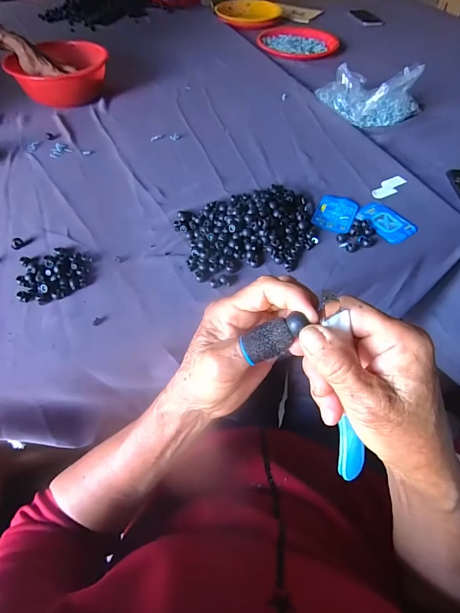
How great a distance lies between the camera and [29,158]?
2.426ft

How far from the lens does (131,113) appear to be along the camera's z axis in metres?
0.857

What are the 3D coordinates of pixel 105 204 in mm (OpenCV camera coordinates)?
(-232, -188, 650)

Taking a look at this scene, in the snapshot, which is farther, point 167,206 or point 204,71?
point 204,71

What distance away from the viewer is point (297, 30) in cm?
119.1

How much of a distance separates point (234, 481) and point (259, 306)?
21.6 centimetres

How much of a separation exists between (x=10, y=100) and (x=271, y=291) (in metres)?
1.050

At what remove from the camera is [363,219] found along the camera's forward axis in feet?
2.024

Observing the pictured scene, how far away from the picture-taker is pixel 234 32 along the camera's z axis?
1.191 meters

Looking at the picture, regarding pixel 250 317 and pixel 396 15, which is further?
pixel 396 15

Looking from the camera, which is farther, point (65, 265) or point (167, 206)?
point (167, 206)

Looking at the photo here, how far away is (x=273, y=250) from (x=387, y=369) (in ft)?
1.250

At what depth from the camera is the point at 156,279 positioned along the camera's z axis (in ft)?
1.760

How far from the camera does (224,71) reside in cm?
101.3

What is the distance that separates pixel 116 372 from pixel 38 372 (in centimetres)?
9.9

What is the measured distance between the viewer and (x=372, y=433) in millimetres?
190

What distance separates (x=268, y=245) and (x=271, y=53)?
896mm

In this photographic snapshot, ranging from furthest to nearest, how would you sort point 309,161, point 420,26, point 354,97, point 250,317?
point 420,26, point 354,97, point 309,161, point 250,317

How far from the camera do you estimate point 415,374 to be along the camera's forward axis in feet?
0.611

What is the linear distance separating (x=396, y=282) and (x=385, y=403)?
487 mm

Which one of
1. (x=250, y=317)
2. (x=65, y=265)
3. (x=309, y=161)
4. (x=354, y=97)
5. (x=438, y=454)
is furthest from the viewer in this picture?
(x=354, y=97)

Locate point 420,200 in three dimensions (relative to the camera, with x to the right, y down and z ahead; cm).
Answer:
(35.8, -19.9, 66.1)

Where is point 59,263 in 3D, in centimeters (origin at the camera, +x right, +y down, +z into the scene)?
(-26.2, -6.5, 53.5)
